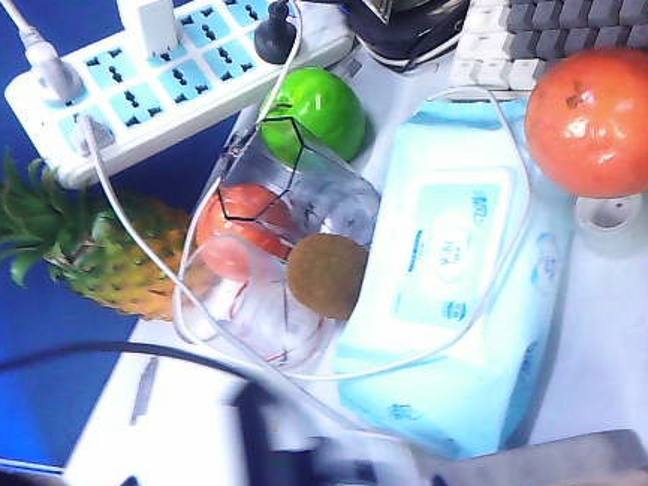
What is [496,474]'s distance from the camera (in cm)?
29.1

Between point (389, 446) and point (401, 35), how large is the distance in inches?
12.14

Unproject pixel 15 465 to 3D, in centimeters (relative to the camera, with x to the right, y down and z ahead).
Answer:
(-27.4, 19.8, 62.9)

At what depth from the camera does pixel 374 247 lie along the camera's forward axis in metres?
0.445

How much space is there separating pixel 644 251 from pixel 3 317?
500 mm

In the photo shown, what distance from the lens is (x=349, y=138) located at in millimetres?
525

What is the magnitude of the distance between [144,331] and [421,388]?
353 millimetres

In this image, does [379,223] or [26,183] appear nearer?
[379,223]

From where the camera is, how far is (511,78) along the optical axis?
0.426 meters

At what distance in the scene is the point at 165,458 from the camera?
1.870ft

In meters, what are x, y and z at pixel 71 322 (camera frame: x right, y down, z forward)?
(-0.228, 0.071, 0.628)

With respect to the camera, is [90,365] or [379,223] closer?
[379,223]

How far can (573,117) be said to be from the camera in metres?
0.326

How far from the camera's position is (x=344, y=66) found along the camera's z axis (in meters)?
0.595

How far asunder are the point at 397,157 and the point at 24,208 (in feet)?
0.890

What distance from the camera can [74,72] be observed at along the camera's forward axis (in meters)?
0.530

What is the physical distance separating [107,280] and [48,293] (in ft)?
0.299

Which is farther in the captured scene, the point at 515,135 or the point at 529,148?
the point at 515,135

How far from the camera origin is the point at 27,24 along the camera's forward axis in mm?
517

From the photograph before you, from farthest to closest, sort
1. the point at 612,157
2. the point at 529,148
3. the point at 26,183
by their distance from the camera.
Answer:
the point at 26,183
the point at 529,148
the point at 612,157

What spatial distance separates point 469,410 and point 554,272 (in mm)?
90

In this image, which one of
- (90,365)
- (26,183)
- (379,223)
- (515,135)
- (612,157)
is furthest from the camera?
(90,365)

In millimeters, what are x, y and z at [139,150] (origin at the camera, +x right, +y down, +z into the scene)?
(-143, -73, 534)
